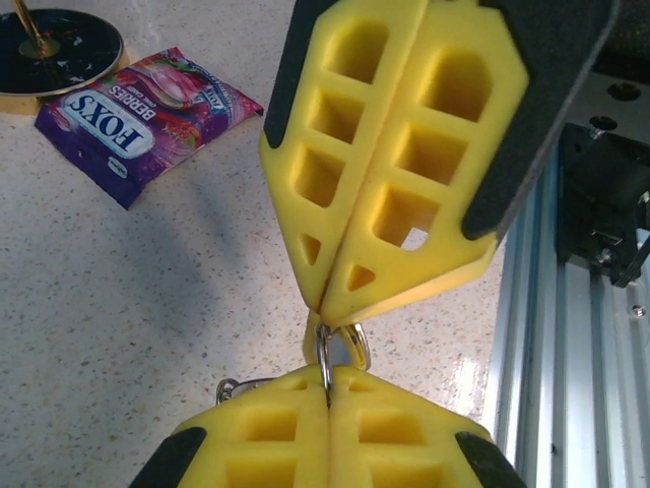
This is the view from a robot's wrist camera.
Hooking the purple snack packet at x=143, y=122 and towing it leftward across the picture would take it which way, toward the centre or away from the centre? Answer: away from the centre
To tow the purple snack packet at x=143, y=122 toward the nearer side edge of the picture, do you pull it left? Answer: yes
